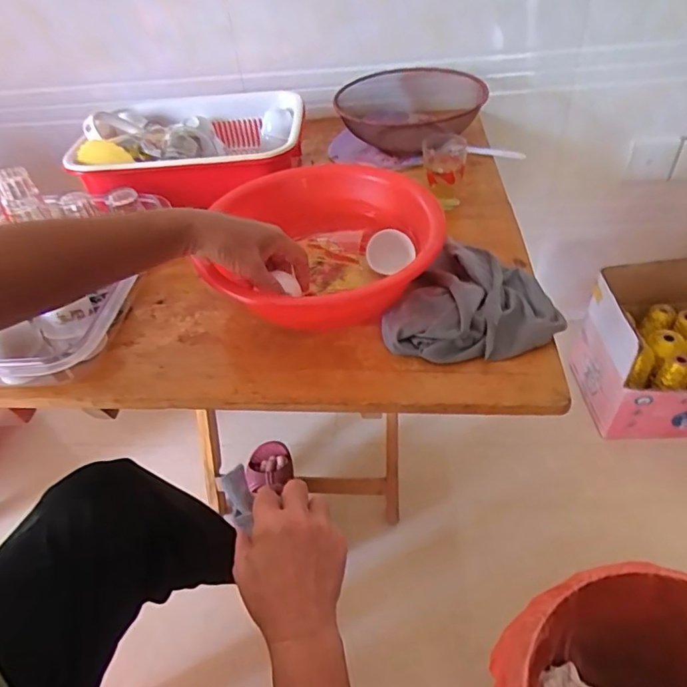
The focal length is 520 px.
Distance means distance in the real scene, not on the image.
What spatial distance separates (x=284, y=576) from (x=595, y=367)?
89.5 cm

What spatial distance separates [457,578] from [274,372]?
0.603 metres

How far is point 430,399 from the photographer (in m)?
0.487

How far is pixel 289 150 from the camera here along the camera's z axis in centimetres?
69.5

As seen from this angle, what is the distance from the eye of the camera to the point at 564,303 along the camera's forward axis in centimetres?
128.1

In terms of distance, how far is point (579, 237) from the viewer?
3.834ft

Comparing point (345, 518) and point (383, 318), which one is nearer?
point (383, 318)

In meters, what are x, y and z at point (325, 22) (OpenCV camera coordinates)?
(-0.032, -0.590, 0.948)

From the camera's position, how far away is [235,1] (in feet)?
3.011

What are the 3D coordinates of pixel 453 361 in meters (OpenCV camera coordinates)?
(0.109, 0.018, 0.512)

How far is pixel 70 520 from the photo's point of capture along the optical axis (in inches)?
20.88

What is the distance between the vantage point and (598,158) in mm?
1024

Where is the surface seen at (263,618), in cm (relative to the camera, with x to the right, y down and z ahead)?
(-5.5, 19.2, 36.0)

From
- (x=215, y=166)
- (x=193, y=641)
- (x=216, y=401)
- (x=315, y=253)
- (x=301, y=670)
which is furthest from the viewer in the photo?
(x=193, y=641)

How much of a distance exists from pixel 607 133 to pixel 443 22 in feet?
1.221

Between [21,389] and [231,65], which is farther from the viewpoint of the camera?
[231,65]

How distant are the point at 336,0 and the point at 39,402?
0.818 m

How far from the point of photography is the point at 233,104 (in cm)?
84.0

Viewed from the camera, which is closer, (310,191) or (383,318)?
(383,318)

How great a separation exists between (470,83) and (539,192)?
30.0 centimetres

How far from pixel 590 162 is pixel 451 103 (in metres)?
0.316

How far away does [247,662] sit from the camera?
0.809 meters

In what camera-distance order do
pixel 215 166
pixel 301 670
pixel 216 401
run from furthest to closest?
pixel 215 166 > pixel 216 401 > pixel 301 670
